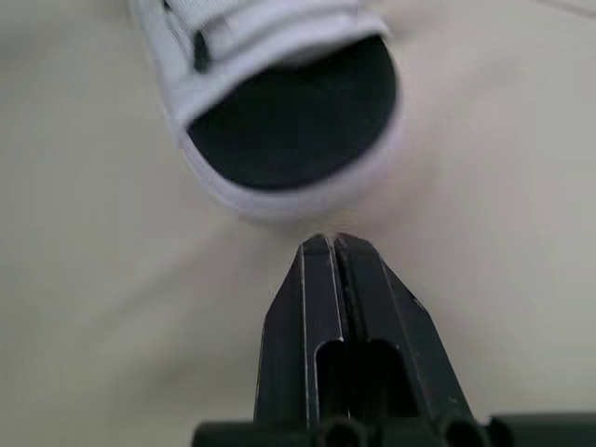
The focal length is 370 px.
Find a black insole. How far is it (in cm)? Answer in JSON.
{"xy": [292, 125], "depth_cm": 12.0}
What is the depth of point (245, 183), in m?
0.109
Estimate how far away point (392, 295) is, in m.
0.067
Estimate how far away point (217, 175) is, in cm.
11.3
